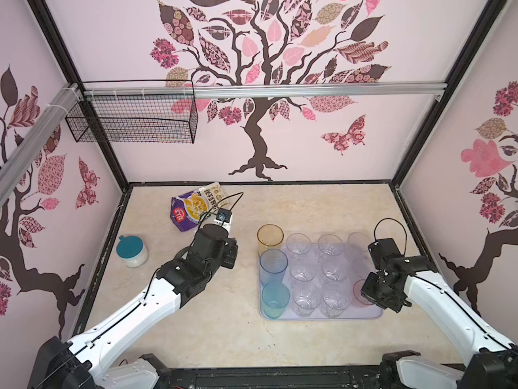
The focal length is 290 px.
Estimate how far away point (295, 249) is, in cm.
101.5
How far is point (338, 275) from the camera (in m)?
0.94
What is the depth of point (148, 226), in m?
1.10
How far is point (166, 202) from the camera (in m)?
1.16
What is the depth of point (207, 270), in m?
0.61
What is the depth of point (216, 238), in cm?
58.7
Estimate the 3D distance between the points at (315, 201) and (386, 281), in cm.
58.4
